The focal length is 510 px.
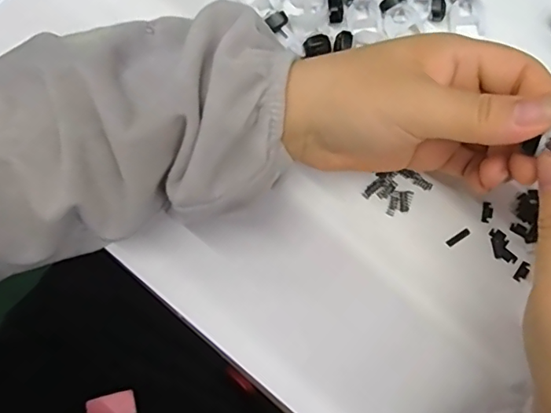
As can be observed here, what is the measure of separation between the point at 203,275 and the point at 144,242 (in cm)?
3.7

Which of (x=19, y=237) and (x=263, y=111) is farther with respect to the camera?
(x=19, y=237)

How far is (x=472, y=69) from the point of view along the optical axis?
0.21 m

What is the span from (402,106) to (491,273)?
0.444 ft

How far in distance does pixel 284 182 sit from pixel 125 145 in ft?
0.30

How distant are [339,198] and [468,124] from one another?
0.346 feet

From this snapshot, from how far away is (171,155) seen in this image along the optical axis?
9.05 inches

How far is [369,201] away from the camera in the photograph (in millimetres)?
288

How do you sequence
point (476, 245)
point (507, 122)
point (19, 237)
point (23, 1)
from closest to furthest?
1. point (507, 122)
2. point (19, 237)
3. point (476, 245)
4. point (23, 1)

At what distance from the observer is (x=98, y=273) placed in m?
0.45

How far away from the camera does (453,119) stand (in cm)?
19.4

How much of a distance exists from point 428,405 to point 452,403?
13 millimetres

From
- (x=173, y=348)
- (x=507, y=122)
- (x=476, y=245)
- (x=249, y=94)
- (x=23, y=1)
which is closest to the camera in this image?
(x=507, y=122)

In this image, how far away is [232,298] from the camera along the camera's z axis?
0.959 feet

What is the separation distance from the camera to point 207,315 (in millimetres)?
295

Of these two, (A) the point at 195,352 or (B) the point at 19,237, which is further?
(A) the point at 195,352

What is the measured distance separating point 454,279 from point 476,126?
0.12m

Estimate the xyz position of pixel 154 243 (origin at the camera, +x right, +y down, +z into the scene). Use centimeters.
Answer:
(-6.4, 1.9, 29.5)

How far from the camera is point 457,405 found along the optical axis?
0.27m

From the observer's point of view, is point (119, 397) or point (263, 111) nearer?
point (263, 111)

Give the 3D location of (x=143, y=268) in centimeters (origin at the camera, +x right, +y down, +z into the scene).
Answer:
(-6.9, 3.2, 29.7)

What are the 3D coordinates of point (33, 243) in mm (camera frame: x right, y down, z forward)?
(-111, 16, 262)

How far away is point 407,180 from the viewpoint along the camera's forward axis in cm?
28.8
